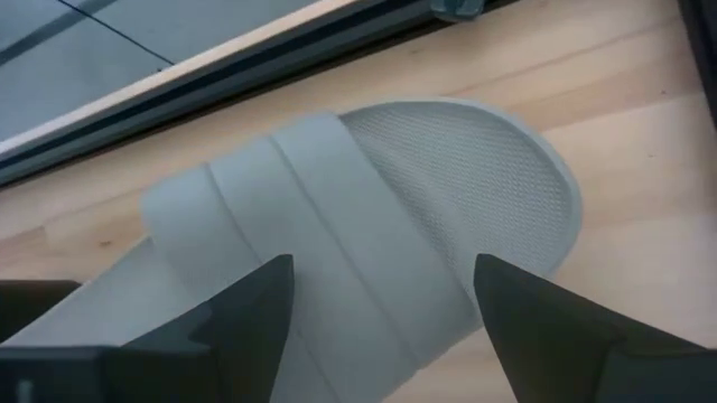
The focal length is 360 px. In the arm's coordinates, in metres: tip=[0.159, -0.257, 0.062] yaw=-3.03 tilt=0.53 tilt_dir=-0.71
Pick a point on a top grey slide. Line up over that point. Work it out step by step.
Top grey slide: at (389, 189)
Where the gripper would land: (402, 260)
Gap right in the image ≈ -0.006 m
Gap up in the image ≈ 0.025 m
Image right, in the arm's axes = (cos(yaw), sin(yaw)) = (cos(-3.03), sin(-3.03)) = (-0.994, -0.111)
Image up, in the arm's axes = (-sin(yaw), cos(yaw)) = (0.111, -0.994)
Move = gap right × image right + gap up × image up = -0.006 × (-0.994, -0.111) + 0.025 × (0.111, -0.994) = (0.009, -0.024) m
Goal = tip + move = (0.159, -0.257) + (0.009, -0.024) = (0.168, -0.281) m
Distance to move = √(0.009² + (-0.024)²) = 0.026 m
Lined up already (within 0.02 m)? 0.026 ≥ 0.02, so no
